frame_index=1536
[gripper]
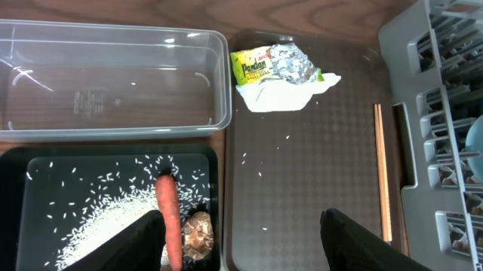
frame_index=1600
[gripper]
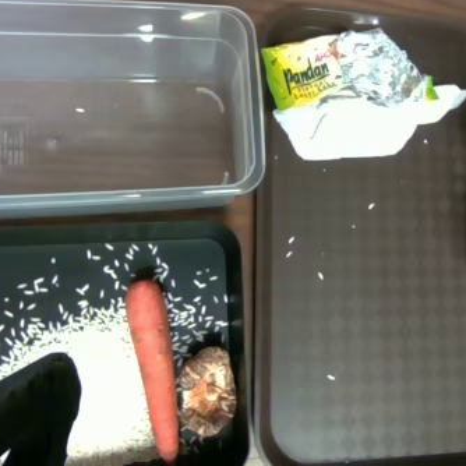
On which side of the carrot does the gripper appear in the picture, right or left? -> right
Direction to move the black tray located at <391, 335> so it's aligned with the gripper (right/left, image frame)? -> left
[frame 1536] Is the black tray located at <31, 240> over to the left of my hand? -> yep
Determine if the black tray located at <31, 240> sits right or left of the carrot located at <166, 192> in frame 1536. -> left
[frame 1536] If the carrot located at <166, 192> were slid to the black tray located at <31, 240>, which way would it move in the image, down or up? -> down
